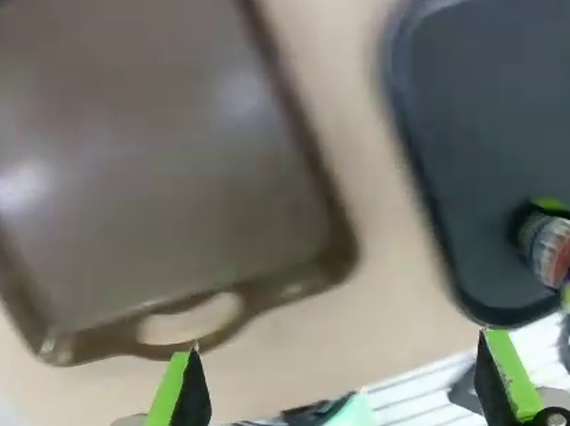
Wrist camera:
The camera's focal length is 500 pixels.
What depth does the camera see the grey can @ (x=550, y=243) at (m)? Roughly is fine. From the viewpoint of this photo, the grey can @ (x=550, y=243) is 0.29 m away.
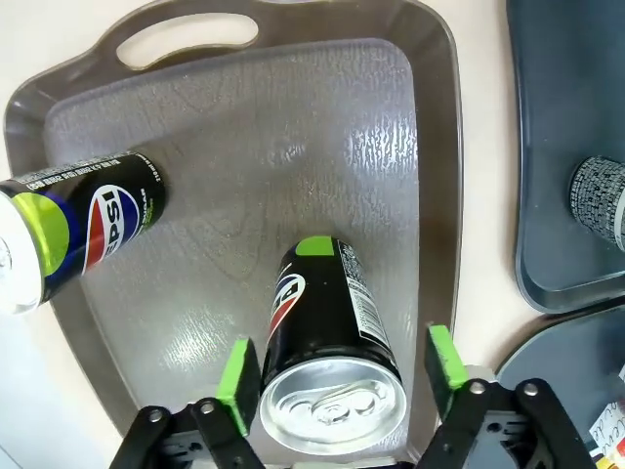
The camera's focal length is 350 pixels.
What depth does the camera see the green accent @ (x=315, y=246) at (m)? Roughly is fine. From the viewpoint of this photo, the green accent @ (x=315, y=246) is 0.20 m away.
